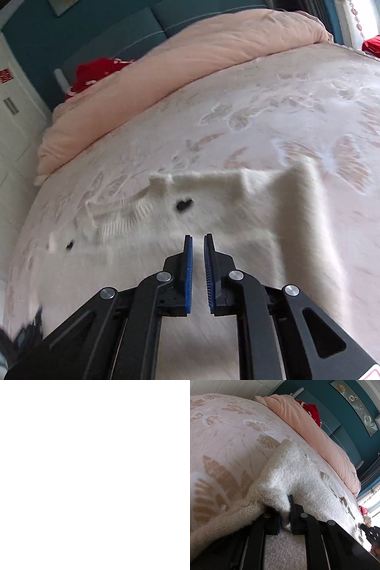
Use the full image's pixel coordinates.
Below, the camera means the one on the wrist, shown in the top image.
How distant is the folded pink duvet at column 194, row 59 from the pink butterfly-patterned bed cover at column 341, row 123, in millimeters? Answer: 531 millimeters
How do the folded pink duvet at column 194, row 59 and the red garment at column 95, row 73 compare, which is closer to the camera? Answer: the folded pink duvet
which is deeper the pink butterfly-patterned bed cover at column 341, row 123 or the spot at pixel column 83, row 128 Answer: the spot at pixel column 83, row 128
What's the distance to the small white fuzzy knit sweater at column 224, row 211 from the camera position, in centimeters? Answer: 16.5 centimeters
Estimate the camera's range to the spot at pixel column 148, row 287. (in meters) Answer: 0.069 meters
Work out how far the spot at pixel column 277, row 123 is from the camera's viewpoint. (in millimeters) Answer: 236 millimeters
